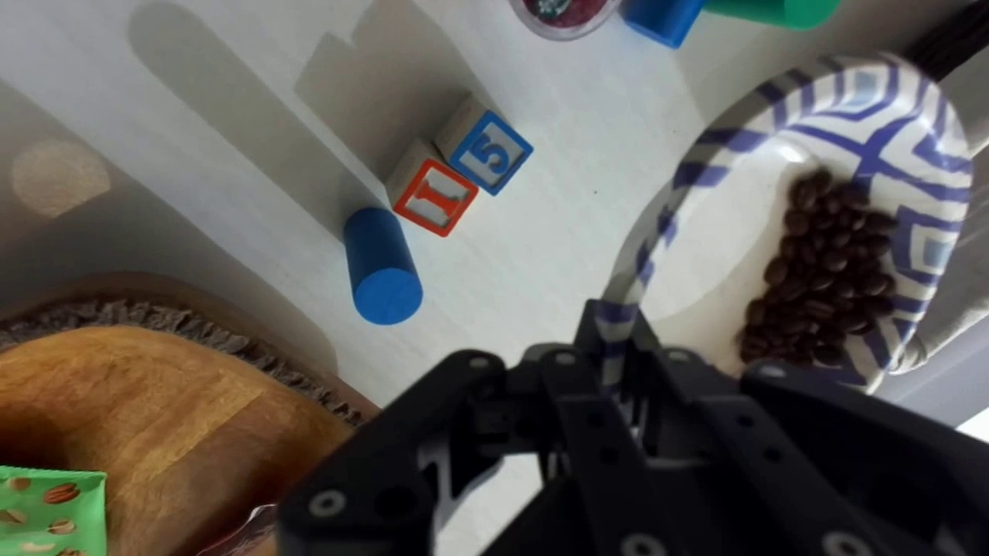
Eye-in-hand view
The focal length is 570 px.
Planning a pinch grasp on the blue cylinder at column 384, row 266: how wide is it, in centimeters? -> It measures about 2.7 centimeters.
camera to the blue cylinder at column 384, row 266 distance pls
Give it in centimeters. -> About 23.2 centimeters.
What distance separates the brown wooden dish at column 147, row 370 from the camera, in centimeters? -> That's 27.2 centimeters.
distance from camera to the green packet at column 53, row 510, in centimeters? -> Looks like 27.3 centimeters.
